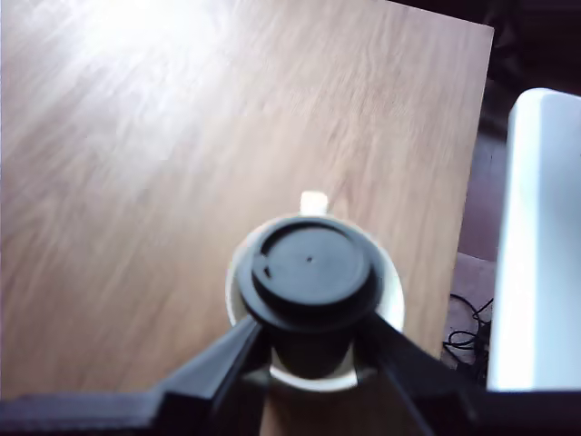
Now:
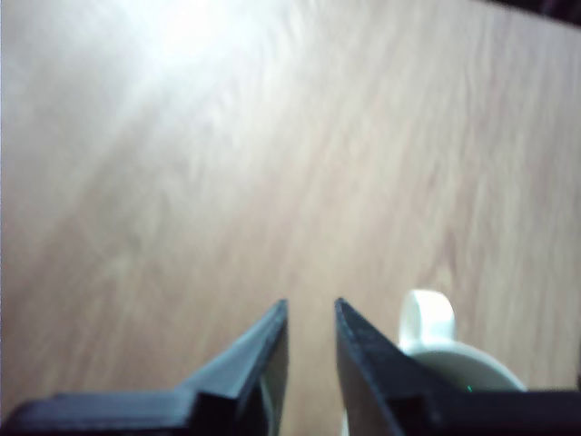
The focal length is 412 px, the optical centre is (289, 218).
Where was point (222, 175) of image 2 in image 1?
[148, 132]
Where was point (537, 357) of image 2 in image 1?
[418, 266]
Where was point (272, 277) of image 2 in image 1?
[190, 212]
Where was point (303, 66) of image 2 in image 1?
[226, 47]
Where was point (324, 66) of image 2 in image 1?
[244, 47]
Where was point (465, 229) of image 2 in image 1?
[361, 171]
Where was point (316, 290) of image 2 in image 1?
[228, 221]
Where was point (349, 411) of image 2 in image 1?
on the gripper
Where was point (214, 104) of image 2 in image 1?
[144, 76]
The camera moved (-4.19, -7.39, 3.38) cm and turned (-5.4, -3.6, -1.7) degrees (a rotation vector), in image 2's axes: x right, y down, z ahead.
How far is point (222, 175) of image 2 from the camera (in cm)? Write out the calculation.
Match in image 1: (148, 132)
Lens distortion: small
Corrected for the turn = (148, 132) rotated by (5.4, 3.6, 1.7) degrees = (176, 89)
Parallax in y = 89 - 175 = -86 px
Pixels from centre = 89 - 218 = -129 px
Depth = (focal length × move down - pixels from centre × move ahead) / parallax = (412 × (-7.39) - (-129) × 3.38) / (-86) = (-3044.68 - (-436.02)) / (-86) = -2608.66 / (-86) = 30.3 cm
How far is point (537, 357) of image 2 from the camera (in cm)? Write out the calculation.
Match in image 1: (418, 266)
Lens distortion: small
Corrected for the turn = (418, 266) rotated by (5.4, 3.6, 1.7) degrees = (445, 232)
Parallax in y = 232 - 357 = -125 px
Pixels from centre = 232 - 218 = 14 px
Depth = (focal length × move down - pixels from centre × move ahead) / parallax = (412 × (-7.39) - 14 × 3.38) / (-125) = (-3044.68 - 47.32) / (-125) = -3092 / (-125) = 24.7 cm
